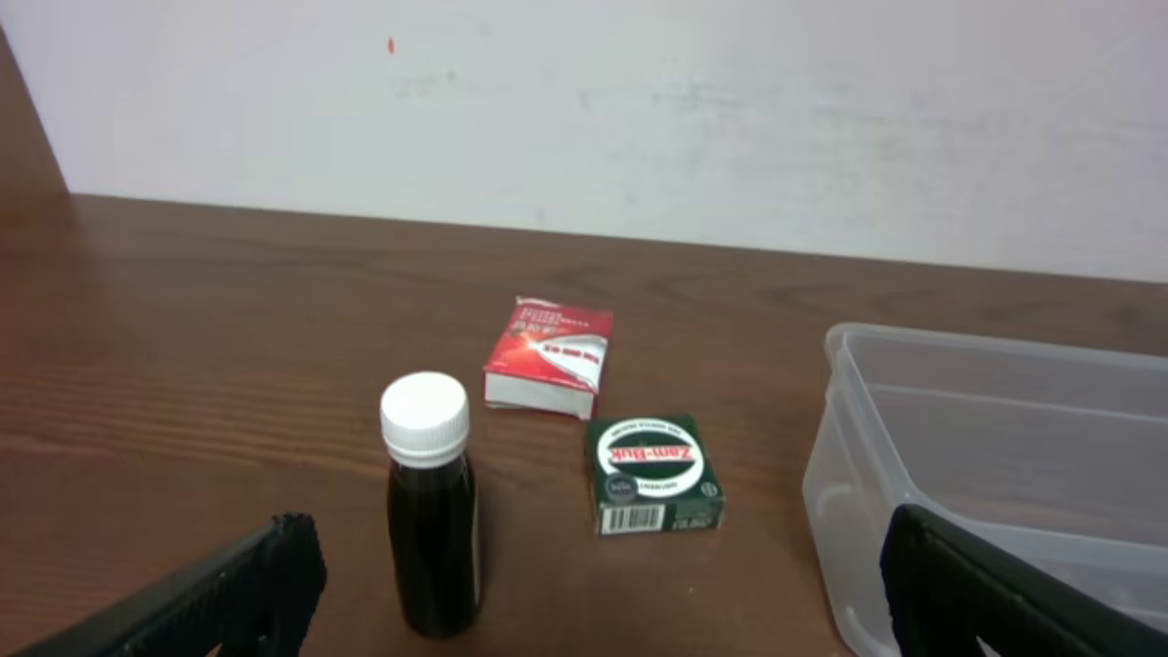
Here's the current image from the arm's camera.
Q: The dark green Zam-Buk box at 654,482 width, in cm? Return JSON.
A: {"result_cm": 6.1}
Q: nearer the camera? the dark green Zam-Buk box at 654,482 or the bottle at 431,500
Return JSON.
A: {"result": "bottle"}
